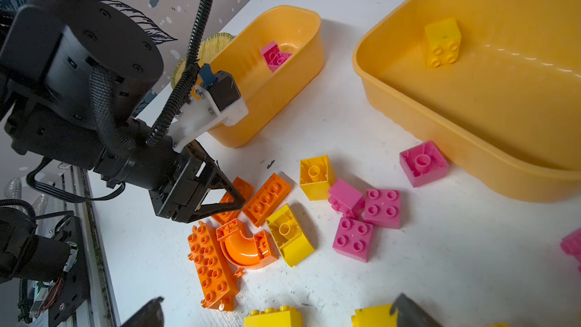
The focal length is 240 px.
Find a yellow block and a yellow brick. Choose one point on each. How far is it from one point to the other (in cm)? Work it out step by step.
Yellow block: at (273, 324), depth ≈ 21.0 cm
Yellow brick: at (294, 246), depth ≈ 24.9 cm
Offset across the image ≈ 5.7 cm
Depth offset = 24.9 − 21.0 = 3.9 cm
Total distance = √(offset across the image² + depth offset²) = √(5.7² + 3.9²) = 6.9 cm
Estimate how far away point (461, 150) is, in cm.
20.3
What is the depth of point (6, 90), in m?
0.15
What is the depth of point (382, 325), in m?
0.18
